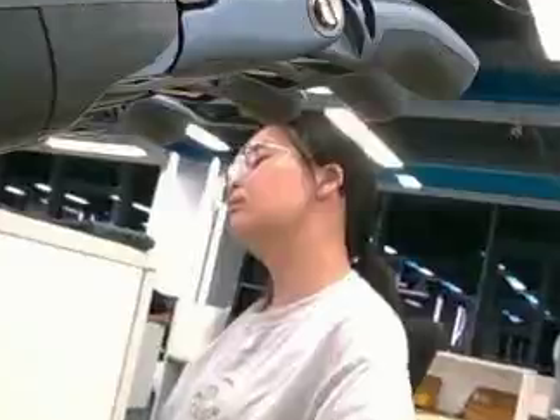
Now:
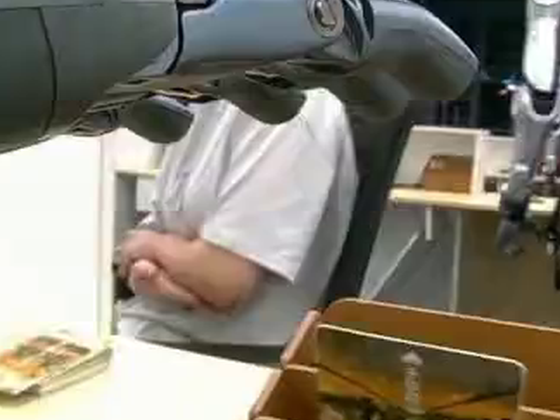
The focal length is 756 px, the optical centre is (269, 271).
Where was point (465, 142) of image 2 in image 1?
[510, 379]
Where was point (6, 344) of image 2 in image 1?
out of view
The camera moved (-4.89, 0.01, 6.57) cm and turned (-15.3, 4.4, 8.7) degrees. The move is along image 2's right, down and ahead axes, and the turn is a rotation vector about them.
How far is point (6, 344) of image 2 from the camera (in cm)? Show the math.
In image 1: out of view, so can't triangulate
Depth ≈ 56.6 cm
